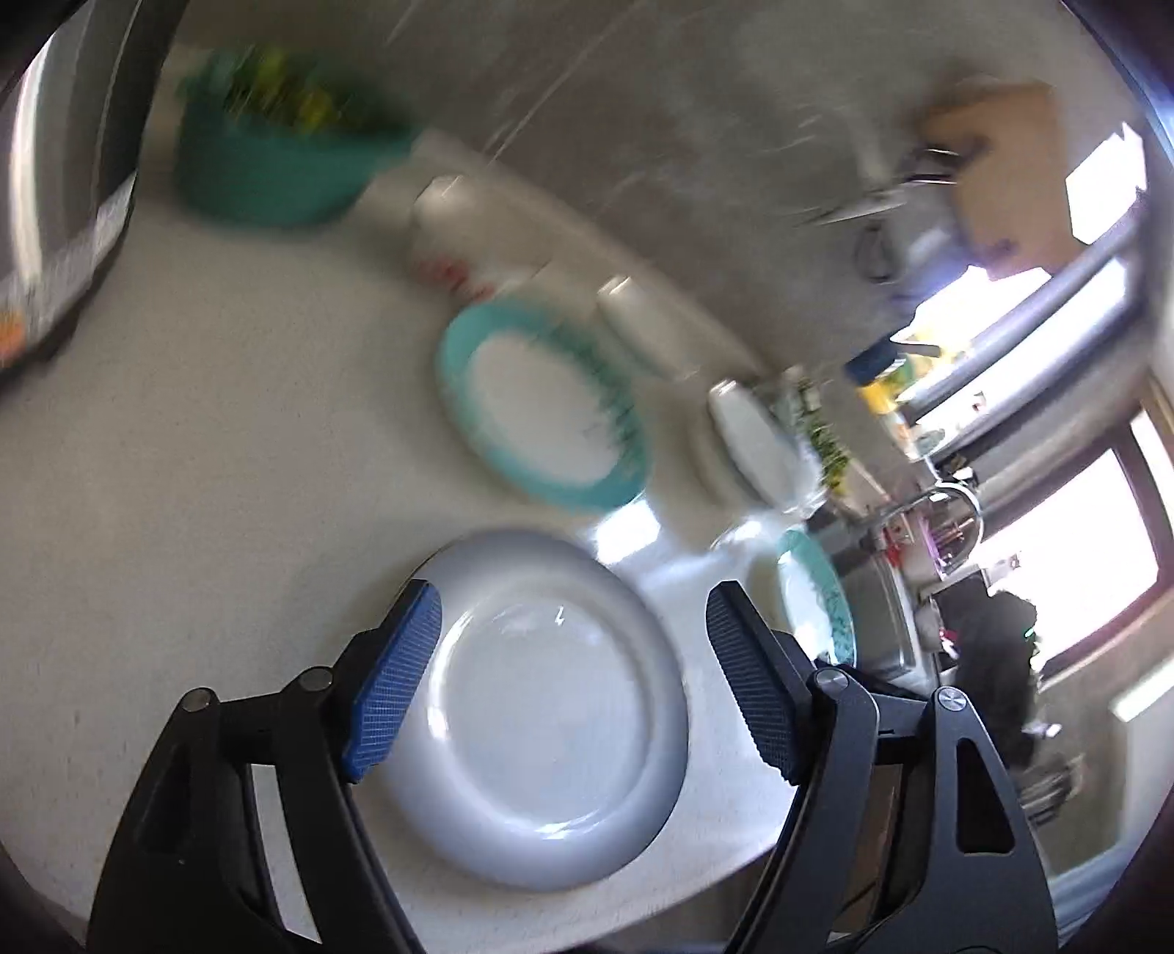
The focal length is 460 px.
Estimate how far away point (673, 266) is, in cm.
49.8
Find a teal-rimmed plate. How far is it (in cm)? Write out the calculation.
Location: (503, 316)
Opposite edges: (464, 310), (624, 503)
Apparent size = √((624 - 464)² + (503 - 310)²) = 251 px
True size ≈ 19.9 cm
Distance = focal length × true size / apparent size = 460 × 19.9 / 251 = 36.5 cm
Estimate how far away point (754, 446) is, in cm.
52.4
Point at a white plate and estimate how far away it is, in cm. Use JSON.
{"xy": [540, 753], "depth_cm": 21.6}
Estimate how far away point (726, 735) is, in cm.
31.1
